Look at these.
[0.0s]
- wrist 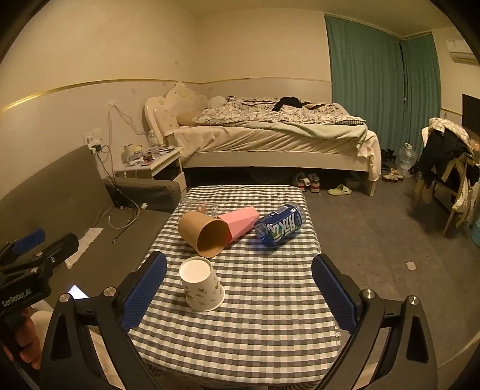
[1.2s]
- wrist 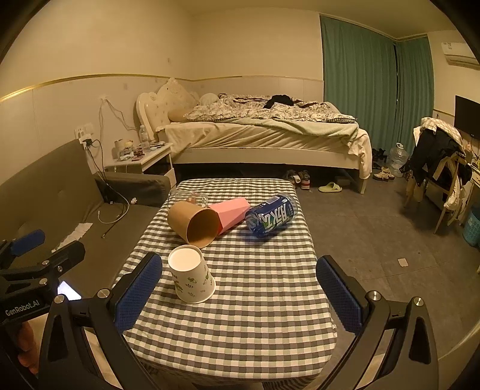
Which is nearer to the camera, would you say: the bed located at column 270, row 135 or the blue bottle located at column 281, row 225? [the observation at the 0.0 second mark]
blue bottle
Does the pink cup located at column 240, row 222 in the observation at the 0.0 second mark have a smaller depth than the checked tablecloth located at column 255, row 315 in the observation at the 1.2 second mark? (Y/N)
N
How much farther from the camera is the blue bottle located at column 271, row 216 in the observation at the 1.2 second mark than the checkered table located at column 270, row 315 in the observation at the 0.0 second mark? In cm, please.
11.2
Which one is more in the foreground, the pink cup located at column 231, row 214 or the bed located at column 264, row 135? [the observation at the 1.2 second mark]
pink cup
